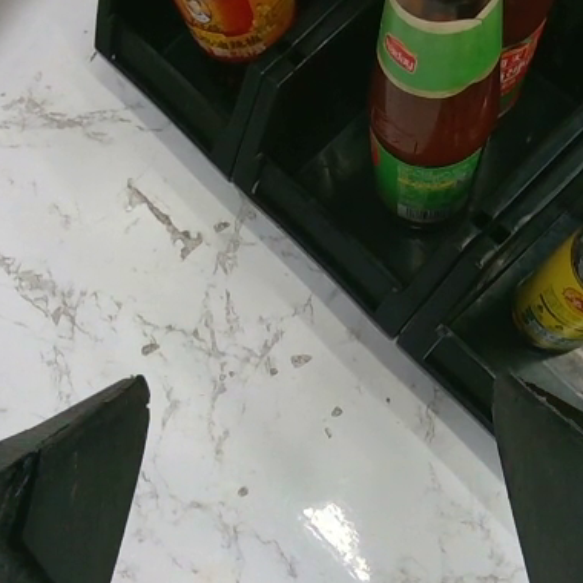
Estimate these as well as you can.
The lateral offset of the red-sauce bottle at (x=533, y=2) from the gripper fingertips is 8.4 cm right.
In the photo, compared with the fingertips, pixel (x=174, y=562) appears lower.
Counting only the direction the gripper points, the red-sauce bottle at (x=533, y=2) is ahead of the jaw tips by 16.4 cm.
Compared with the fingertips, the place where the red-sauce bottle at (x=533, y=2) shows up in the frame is higher.
